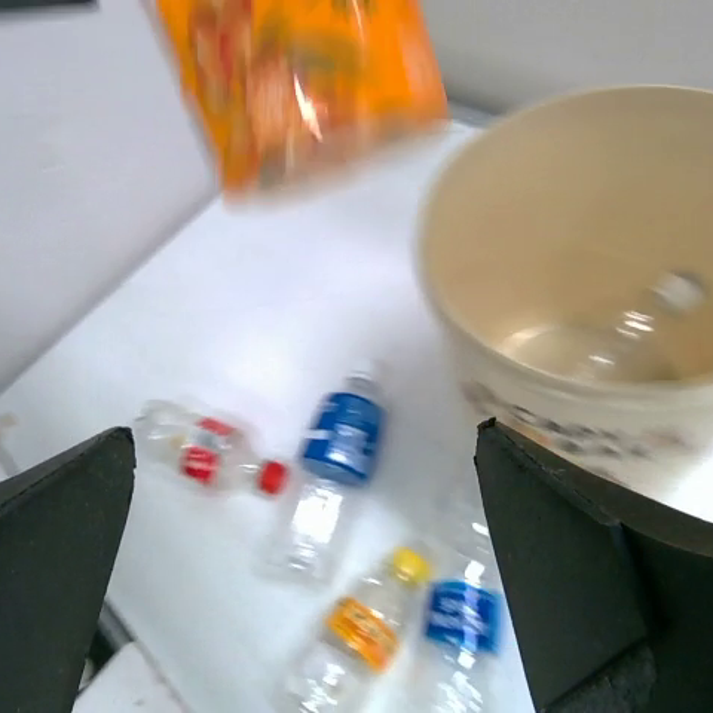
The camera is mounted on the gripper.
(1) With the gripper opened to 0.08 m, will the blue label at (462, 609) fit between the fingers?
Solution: Yes
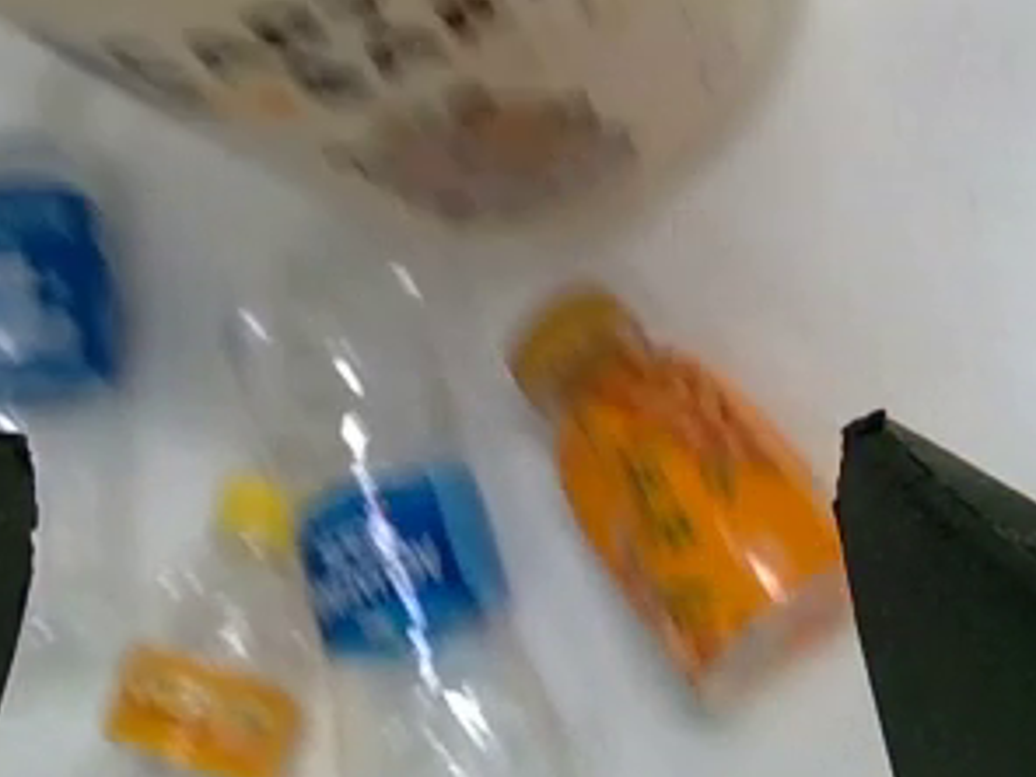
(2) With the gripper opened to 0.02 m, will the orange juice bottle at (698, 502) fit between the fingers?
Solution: No
